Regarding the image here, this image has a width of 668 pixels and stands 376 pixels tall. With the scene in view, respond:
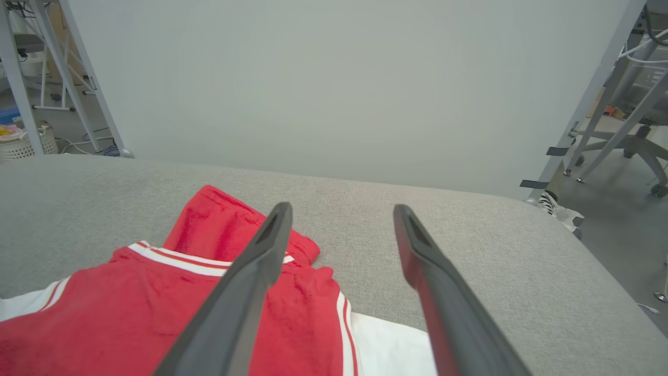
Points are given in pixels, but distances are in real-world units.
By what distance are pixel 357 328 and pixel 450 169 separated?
537 mm

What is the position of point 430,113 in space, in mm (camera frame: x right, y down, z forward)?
(223, -167, 583)

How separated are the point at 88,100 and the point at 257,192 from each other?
250.9cm

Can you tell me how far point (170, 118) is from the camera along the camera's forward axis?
2.286 ft

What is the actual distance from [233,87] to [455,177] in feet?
1.980

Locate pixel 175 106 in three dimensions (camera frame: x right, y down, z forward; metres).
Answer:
(-0.419, -0.212, 0.673)

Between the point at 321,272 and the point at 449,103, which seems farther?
the point at 449,103

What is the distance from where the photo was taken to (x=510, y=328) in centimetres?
23.7

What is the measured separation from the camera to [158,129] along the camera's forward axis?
721mm

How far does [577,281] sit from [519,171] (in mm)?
404

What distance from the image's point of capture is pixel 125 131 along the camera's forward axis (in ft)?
2.449

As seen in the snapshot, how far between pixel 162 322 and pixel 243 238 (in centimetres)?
11.1

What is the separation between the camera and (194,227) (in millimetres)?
283

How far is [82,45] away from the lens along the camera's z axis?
24.30 inches

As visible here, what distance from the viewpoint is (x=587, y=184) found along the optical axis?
4.386 feet

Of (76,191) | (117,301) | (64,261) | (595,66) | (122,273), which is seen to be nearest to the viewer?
(117,301)

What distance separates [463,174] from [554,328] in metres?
0.463

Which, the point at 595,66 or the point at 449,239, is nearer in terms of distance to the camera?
the point at 449,239

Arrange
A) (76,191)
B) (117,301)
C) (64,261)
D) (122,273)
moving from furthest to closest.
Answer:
(76,191), (64,261), (122,273), (117,301)

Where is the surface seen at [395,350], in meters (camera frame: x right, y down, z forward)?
(0.053, 0.137, 0.213)

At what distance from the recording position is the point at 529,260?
317 millimetres

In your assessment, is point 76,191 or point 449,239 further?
point 76,191

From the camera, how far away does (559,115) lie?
21.47 inches
